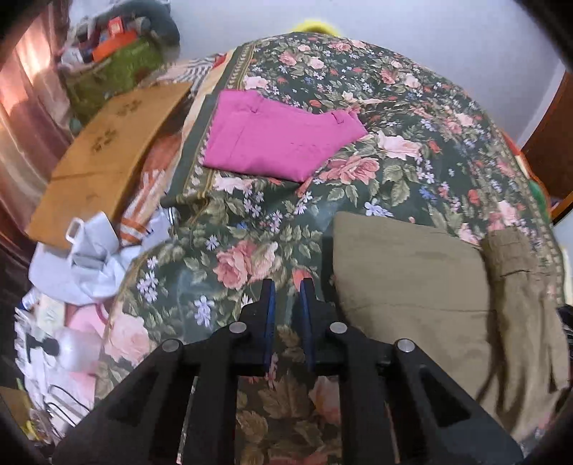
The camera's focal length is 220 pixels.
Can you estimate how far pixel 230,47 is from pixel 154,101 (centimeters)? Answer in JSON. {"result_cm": 98.8}
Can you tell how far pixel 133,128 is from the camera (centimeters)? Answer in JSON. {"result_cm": 36.4}
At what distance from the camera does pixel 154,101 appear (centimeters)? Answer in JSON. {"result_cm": 42.1}
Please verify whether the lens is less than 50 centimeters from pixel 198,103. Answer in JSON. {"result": true}
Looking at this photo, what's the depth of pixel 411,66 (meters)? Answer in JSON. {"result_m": 0.416}
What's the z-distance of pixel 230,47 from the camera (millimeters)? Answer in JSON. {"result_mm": 983}
